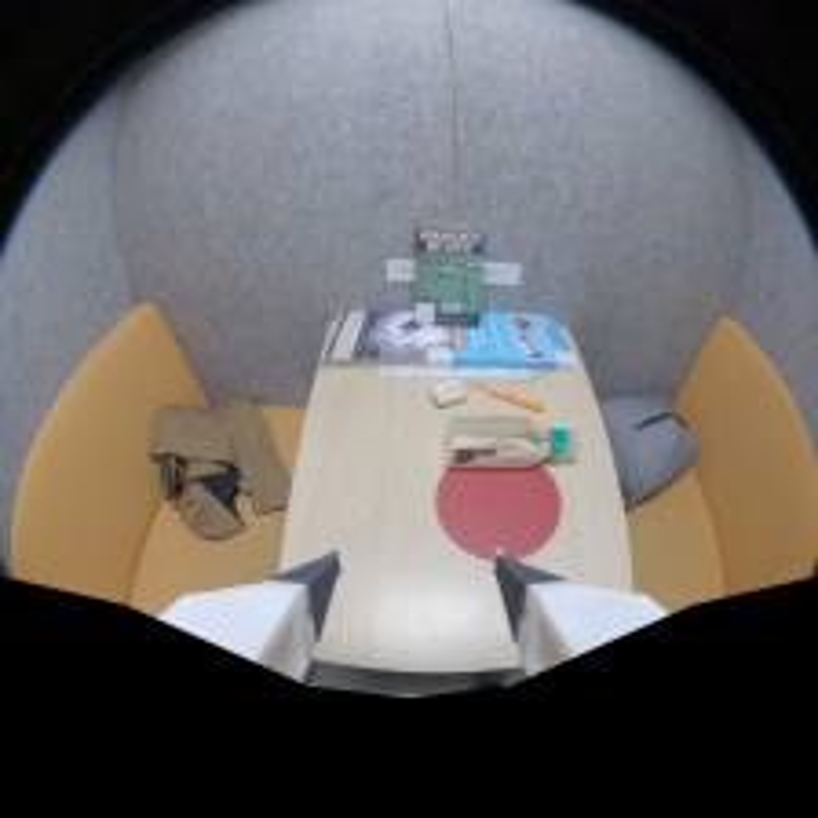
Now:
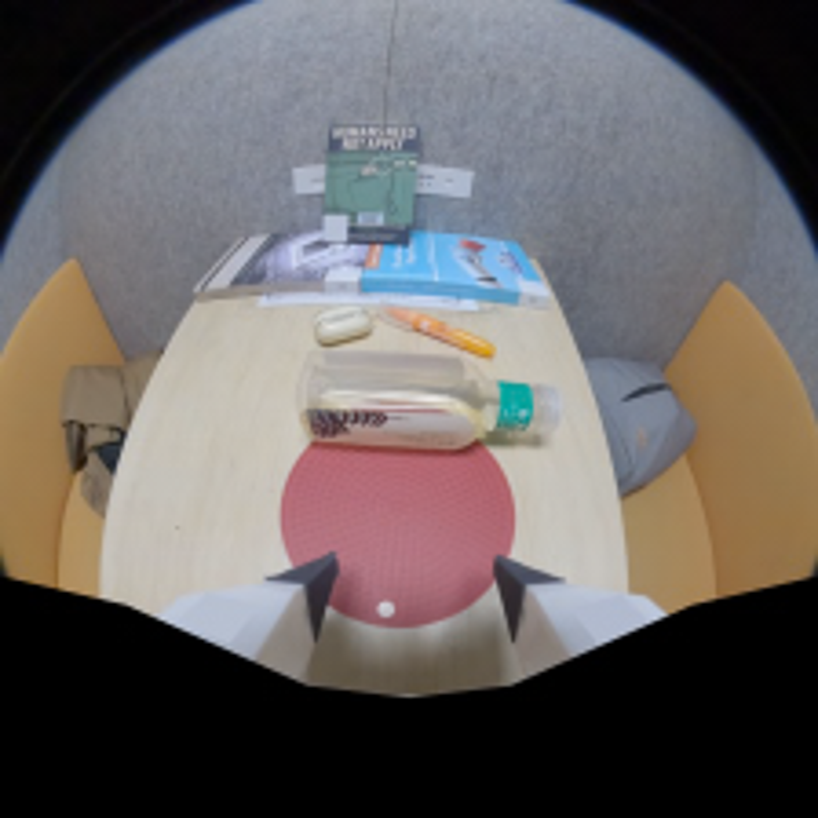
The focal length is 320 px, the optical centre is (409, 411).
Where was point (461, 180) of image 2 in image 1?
[512, 272]
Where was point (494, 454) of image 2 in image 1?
[549, 469]
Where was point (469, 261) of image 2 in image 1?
[522, 338]
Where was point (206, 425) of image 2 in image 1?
[370, 460]
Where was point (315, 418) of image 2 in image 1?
[458, 453]
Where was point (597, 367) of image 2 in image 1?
[613, 406]
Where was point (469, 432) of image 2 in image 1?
[534, 457]
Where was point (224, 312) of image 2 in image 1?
[352, 378]
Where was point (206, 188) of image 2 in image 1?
[307, 265]
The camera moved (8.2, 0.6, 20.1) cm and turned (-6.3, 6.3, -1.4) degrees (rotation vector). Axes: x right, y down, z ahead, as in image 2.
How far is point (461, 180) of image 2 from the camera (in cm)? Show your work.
Same point in image 1: (512, 272)
Lens distortion: too large to triangulate
Depth by eye ≈ 40.9 cm
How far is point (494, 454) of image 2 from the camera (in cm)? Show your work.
Same point in image 1: (549, 469)
Lens distortion: too large to triangulate
Depth by eye ≈ 25.8 cm
